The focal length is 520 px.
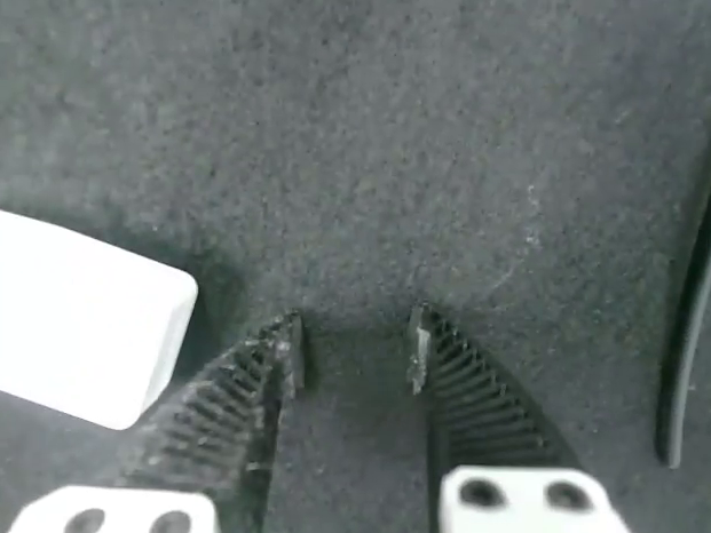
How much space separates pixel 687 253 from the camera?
12.2 centimetres

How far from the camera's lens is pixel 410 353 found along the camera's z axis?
0.398 feet

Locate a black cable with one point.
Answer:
(685, 335)

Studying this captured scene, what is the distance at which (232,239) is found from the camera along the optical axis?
11.6 centimetres

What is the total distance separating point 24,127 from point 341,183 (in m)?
0.067

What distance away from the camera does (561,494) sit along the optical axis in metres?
0.078

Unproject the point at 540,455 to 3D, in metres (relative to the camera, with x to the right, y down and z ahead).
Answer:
(0.030, 0.031, 0.086)

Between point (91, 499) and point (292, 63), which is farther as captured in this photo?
point (292, 63)

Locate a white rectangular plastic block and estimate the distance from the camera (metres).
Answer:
(85, 324), 0.100 metres

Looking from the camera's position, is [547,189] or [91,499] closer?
[91,499]

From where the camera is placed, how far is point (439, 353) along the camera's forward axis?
0.107 meters

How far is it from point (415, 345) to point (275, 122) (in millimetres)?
57

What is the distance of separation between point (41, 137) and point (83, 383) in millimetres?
52

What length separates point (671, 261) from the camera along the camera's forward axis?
0.122 metres

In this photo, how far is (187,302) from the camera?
11.1 centimetres

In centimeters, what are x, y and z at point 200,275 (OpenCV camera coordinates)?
(-3.5, 0.2, 11.8)

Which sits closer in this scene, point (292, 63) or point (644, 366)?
point (292, 63)

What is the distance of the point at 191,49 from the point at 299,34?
0.073ft

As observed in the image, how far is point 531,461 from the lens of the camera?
85mm
